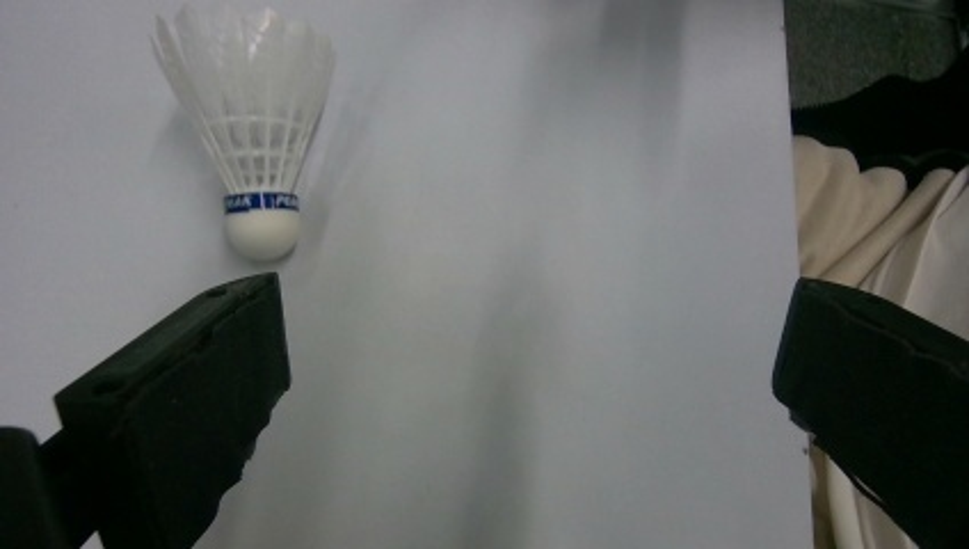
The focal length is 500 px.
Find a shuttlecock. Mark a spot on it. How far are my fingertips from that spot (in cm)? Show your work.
Where the fingertips would meet: pixel (529, 283), depth ≈ 11.2 cm
Shuttlecock: pixel (252, 126), depth ≈ 16.9 cm
Forward = object depth − fingertip depth = 16.9 − 11.2 = 5.7 cm
Right of the fingertips ≈ -8.9 cm
Down from the fingertips ≈ -5.3 cm
Straight-line distance = √(forward² + right² + down²) = √(5.7² + (-8.9)² + (-5.3)²) = 11.8 cm
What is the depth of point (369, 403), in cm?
18.2
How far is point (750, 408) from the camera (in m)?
0.191
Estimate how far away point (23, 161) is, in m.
0.199
